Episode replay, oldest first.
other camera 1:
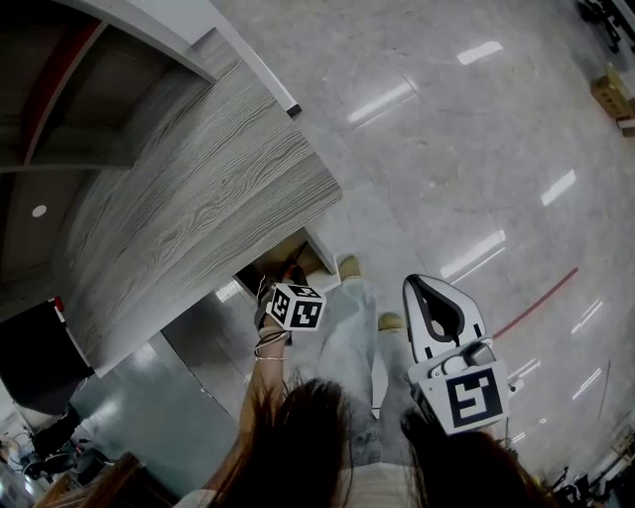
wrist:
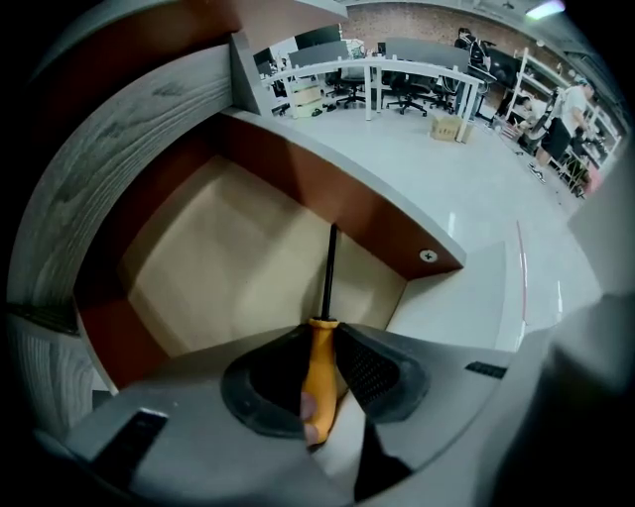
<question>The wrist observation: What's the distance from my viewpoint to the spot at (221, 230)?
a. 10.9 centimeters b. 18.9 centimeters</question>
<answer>a</answer>
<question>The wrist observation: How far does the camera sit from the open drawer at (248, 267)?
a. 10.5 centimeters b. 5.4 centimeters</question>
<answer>a</answer>
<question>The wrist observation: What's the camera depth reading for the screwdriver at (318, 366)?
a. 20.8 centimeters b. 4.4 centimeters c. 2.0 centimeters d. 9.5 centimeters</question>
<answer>d</answer>
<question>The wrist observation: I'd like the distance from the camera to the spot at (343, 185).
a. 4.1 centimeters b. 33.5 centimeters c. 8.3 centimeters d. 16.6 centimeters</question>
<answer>c</answer>
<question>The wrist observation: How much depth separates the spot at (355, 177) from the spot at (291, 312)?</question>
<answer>2.8 centimeters.</answer>
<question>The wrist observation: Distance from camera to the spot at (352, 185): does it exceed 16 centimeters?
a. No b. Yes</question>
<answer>a</answer>
